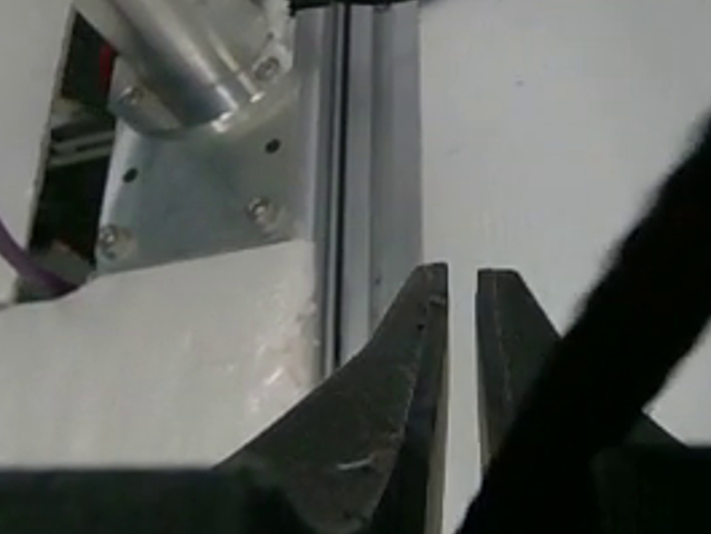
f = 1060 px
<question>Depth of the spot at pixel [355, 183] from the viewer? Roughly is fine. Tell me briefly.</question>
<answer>Its depth is about 388 millimetres.</answer>
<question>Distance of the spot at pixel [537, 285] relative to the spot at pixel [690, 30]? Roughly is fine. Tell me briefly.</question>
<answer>About 111 millimetres.</answer>
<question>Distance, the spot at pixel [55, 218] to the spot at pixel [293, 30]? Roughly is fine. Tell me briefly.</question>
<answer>119 millimetres</answer>
